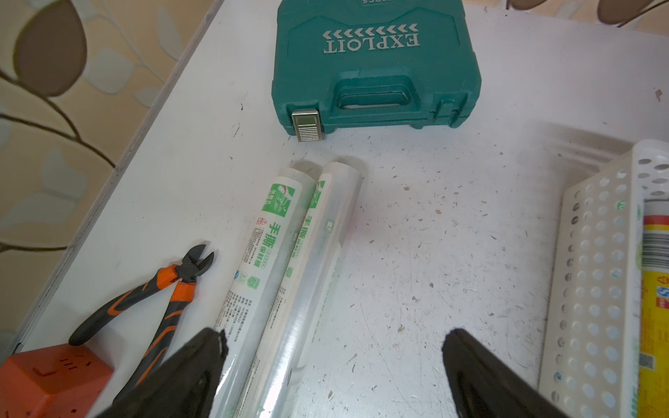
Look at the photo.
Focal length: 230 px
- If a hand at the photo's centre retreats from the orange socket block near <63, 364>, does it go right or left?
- right
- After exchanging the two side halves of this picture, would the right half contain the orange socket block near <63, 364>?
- yes
